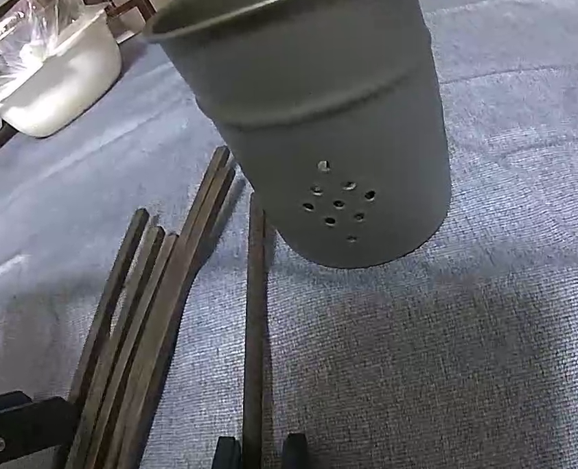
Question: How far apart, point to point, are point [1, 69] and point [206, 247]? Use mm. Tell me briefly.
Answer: Close to 360 mm.

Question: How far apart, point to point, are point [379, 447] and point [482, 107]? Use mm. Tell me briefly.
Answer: Close to 167 mm.

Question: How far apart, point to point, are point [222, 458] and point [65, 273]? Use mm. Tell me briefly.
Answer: Close to 177 mm.

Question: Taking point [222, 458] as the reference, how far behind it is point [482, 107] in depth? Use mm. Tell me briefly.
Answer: Approximately 92 mm.

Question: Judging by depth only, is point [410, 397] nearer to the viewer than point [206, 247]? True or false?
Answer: True.

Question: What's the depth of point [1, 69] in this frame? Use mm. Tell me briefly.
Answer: Its depth is about 346 mm.

